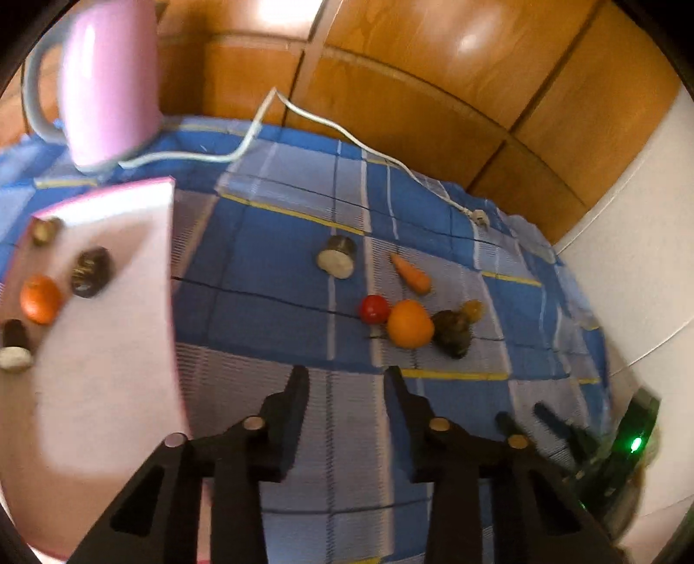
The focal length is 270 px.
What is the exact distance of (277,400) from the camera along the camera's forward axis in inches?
3.60

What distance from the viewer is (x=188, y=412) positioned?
5.40 inches

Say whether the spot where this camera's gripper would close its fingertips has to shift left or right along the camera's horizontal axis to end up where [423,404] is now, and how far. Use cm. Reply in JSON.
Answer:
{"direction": "right", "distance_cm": 2.9}

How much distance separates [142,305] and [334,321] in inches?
6.09

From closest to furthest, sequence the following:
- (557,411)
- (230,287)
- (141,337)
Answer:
(141,337) → (230,287) → (557,411)

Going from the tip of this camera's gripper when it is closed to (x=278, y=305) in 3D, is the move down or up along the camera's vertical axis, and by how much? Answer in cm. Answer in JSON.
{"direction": "up", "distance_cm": 3.2}

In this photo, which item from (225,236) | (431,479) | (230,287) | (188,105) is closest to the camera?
(431,479)

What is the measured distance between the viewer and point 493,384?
242 mm

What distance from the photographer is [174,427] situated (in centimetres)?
12.6

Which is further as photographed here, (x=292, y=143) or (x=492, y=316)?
(x=292, y=143)

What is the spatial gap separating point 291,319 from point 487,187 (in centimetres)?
50.5

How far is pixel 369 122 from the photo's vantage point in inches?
14.69

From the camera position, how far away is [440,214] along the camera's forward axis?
1.135 feet

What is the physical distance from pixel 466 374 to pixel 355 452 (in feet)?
0.45

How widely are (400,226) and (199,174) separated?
0.25 m

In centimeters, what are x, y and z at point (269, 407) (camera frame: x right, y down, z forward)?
(-2.7, 3.8, 8.7)

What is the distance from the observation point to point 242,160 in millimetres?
283

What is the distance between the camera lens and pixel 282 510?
0.12m

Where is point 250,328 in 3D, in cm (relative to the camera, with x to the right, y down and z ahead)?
(-6.8, 1.9, 18.6)

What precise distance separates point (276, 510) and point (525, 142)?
25.22 inches

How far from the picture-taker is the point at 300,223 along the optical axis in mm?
261

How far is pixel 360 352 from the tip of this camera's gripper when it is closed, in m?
0.08

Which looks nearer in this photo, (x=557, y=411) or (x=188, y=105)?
(x=557, y=411)

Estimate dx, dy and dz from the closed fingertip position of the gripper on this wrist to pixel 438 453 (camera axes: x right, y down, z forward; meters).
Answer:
(0.028, 0.010, -0.064)

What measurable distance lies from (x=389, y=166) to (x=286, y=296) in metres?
0.27

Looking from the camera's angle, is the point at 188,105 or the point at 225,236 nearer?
the point at 225,236

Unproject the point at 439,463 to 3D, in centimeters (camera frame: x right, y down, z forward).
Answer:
(2.7, 4.6, 6.2)
